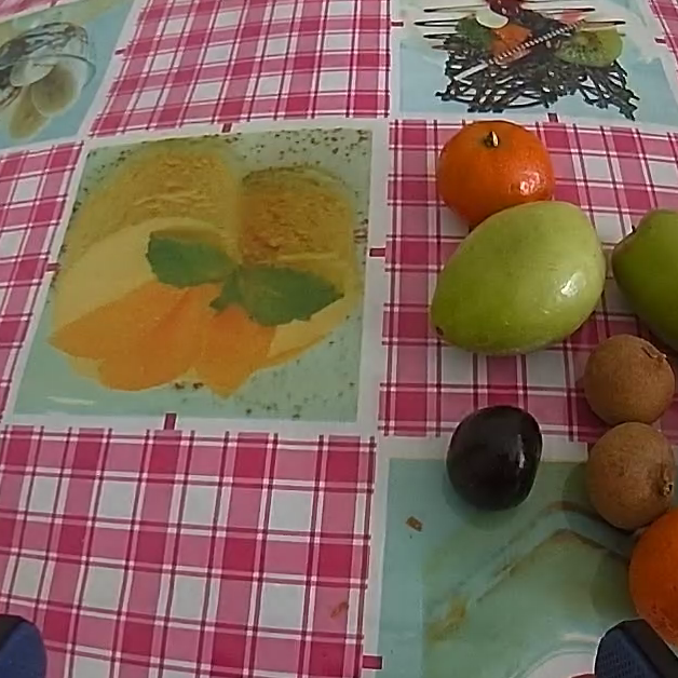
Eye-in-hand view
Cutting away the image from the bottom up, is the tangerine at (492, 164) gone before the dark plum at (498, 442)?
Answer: no
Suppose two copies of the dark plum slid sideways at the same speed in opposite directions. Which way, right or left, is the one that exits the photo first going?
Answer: right
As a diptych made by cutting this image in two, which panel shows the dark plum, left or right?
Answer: right
